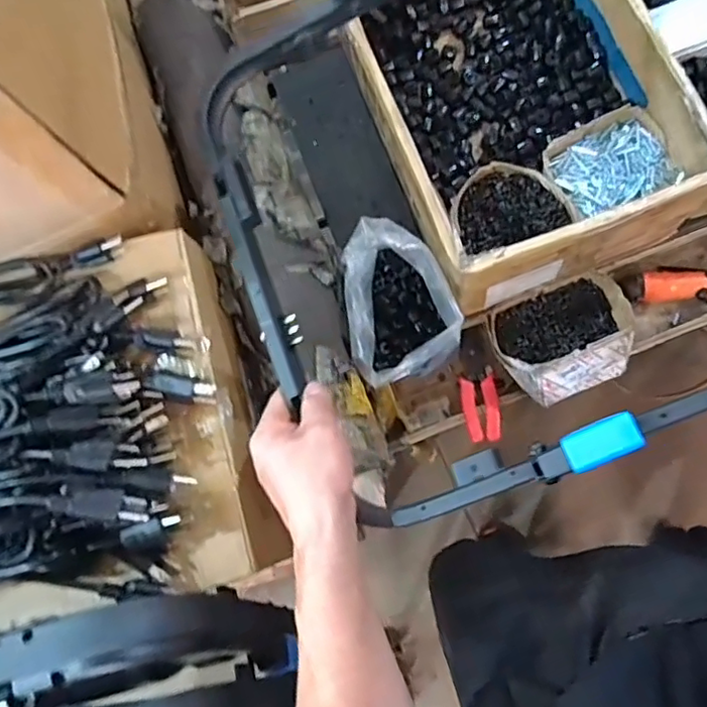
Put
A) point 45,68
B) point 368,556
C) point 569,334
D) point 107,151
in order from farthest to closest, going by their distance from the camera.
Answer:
1. point 368,556
2. point 569,334
3. point 107,151
4. point 45,68

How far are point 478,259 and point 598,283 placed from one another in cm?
23.3

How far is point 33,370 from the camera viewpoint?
0.55 metres

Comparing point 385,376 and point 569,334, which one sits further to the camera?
point 569,334

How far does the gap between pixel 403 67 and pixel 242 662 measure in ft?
2.61

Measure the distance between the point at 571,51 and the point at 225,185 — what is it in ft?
1.86

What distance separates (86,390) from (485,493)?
0.34 m

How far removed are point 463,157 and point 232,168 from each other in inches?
14.88

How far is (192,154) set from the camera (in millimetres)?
749

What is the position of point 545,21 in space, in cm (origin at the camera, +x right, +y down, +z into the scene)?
(28.7, -49.1, 86.0)

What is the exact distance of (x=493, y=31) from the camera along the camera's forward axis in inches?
36.03

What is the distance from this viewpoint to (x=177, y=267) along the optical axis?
625 mm

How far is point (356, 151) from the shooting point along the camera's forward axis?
939 millimetres

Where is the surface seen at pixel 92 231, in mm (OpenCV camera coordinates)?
(-253, -123, 643)

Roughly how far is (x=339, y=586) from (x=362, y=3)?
52.3 centimetres

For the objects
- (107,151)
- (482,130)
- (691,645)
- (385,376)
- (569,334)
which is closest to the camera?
(691,645)

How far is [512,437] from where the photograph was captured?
1335mm

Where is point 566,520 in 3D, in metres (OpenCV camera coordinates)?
(0.485, 0.374, 1.332)

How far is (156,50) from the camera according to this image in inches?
30.00

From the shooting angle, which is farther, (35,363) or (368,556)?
(368,556)

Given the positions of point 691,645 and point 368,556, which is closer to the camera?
point 691,645

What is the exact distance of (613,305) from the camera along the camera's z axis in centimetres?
78.0

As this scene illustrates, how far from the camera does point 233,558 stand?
0.56 metres
